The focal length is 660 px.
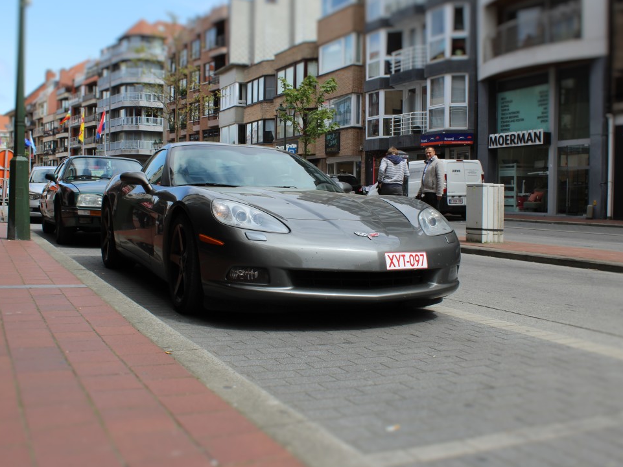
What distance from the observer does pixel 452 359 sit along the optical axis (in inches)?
145

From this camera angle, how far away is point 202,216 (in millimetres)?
4612

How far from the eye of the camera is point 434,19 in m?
32.0

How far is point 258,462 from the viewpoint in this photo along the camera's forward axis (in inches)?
85.8

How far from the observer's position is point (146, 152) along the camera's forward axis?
809cm

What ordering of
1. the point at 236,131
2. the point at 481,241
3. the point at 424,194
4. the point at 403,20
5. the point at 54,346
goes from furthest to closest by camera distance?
the point at 236,131
the point at 403,20
the point at 424,194
the point at 481,241
the point at 54,346

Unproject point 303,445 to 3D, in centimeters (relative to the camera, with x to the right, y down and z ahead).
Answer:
(-3, 76, 238)

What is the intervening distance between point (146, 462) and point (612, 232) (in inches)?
61.3

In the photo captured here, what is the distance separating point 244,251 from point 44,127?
1.52 meters

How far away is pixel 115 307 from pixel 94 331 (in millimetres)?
884

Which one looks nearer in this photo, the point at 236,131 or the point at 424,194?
the point at 424,194

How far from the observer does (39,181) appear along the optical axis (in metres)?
16.7

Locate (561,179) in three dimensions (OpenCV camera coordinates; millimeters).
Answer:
(772, -169, 2035)

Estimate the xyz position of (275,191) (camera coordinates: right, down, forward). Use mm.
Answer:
(-289, -336, 5234)

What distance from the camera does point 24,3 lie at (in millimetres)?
1836

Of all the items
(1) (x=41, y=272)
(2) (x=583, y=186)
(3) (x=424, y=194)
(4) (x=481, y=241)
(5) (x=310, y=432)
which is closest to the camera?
(2) (x=583, y=186)

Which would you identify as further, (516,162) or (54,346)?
(54,346)

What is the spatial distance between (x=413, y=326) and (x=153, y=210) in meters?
2.47

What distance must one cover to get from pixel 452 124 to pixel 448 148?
122 centimetres

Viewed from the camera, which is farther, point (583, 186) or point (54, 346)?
point (54, 346)

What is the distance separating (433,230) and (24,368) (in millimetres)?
2884

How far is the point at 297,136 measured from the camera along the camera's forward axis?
41919 mm

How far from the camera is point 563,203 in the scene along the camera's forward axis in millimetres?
1951
